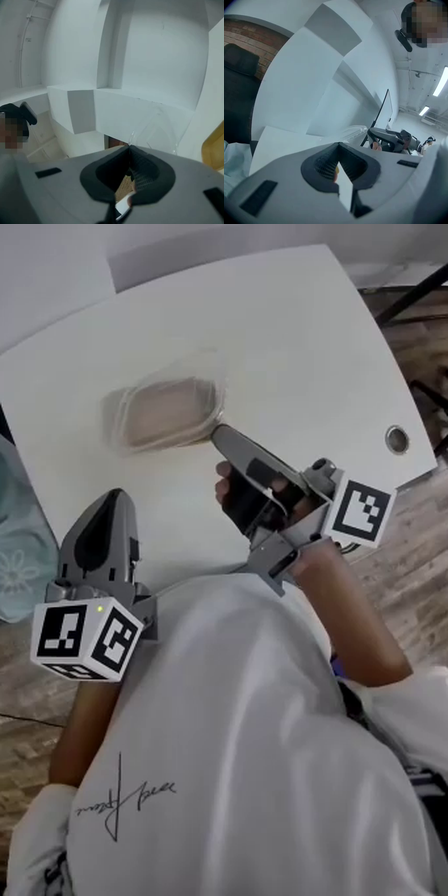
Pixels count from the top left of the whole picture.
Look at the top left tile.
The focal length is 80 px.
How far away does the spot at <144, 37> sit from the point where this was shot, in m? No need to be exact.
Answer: 0.43 m
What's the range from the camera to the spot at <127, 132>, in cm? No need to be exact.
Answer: 59 cm
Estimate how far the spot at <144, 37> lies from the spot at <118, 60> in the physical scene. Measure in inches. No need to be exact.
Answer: 11 in
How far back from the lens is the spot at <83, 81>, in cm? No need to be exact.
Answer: 68 cm
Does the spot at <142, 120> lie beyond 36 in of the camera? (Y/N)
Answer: N
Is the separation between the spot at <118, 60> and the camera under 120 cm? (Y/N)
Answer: Y
